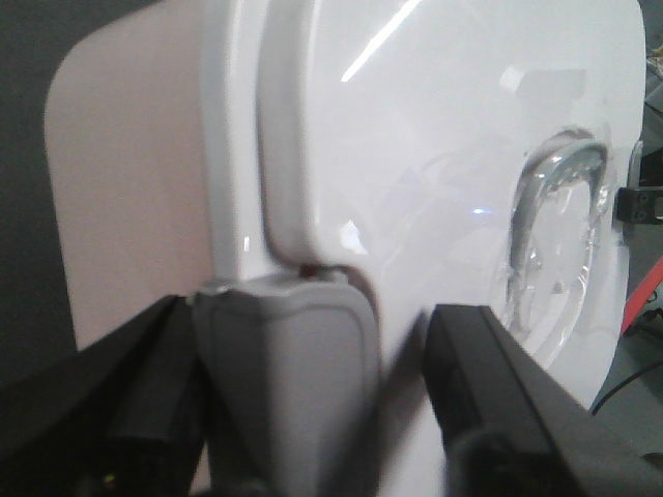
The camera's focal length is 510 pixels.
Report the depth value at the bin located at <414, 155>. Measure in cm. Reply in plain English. It's roughly 11.0 centimetres from the lens.
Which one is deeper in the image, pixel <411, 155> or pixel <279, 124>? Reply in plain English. I'd go with pixel <411, 155>.
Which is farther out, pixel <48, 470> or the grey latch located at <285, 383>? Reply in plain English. The grey latch located at <285, 383> is the farther one.
